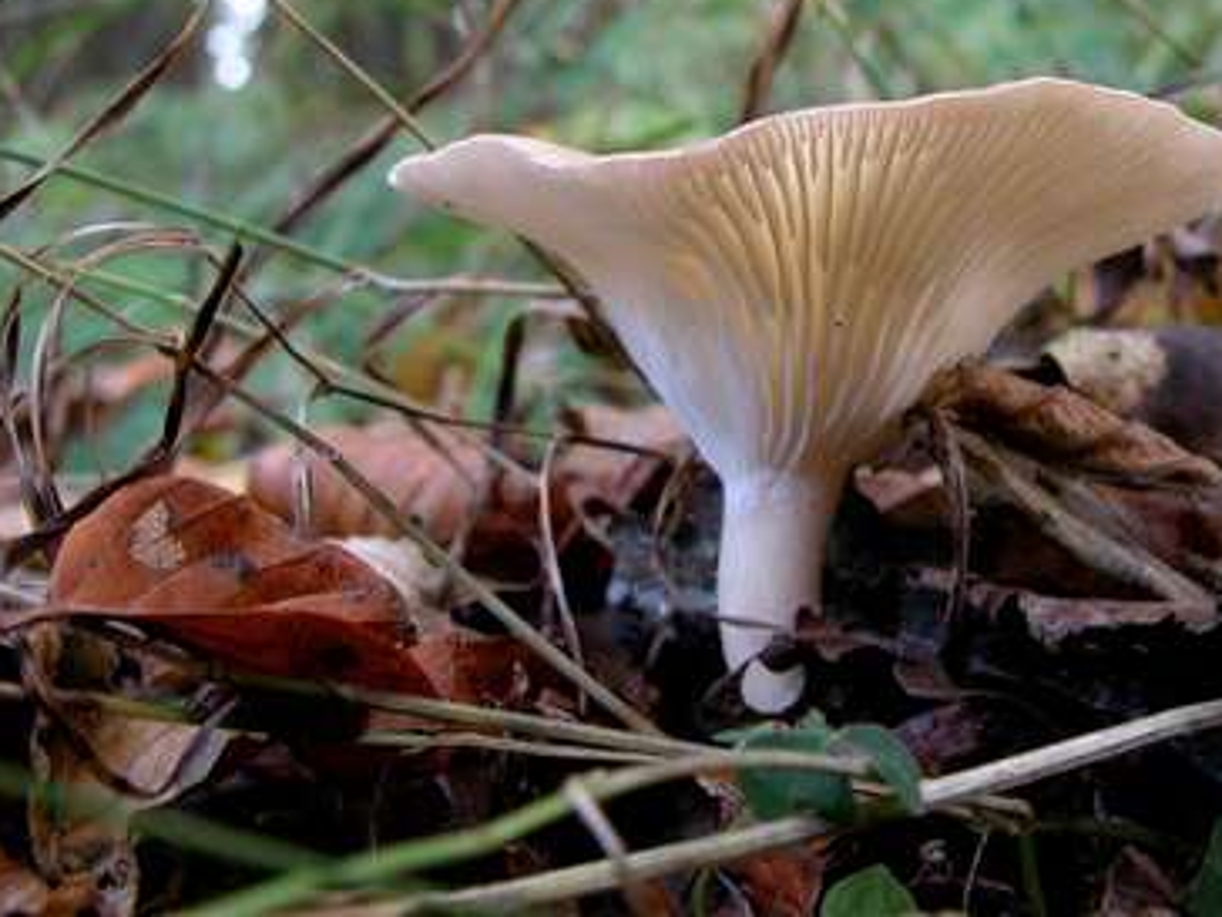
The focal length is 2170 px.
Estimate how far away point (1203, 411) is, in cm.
20.9
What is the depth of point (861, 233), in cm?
18.5
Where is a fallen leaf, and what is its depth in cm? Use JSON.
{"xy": [1180, 505], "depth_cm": 18.9}
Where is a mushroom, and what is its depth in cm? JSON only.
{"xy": [834, 280], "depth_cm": 19.0}
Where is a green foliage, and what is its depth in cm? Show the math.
Location: (824, 784)
Endpoints: (740, 770), (918, 770)
Size in the image = 918 − 740 = 178 px
Actual size ≈ 1.3 cm
Distance from the camera = focal length × actual size / size in the image = 2170 × 1.3 / 178 = 15.8 cm
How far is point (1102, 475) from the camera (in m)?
0.19
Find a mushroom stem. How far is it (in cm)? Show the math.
Location: (770, 572)
Endpoints: (757, 710), (783, 475)
Size in the image = √((783 − 757)² + (710 − 475)²) = 236 px
Actual size ≈ 2.2 cm
Distance from the camera = focal length × actual size / size in the image = 2170 × 2.2 / 236 = 20.2 cm
